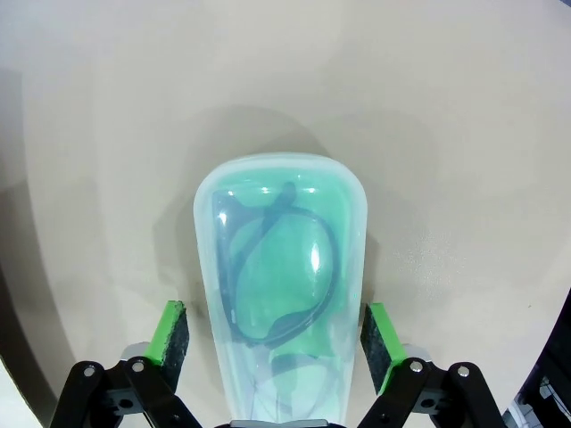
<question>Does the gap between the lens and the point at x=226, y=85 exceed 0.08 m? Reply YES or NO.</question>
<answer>YES</answer>
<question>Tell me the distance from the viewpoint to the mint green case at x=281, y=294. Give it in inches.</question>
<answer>5 in</answer>
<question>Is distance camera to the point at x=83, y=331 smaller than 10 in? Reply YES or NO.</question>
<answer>YES</answer>
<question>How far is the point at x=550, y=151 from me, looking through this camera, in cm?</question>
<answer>12 cm</answer>
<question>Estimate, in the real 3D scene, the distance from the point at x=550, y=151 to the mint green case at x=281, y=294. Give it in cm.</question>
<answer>15 cm</answer>
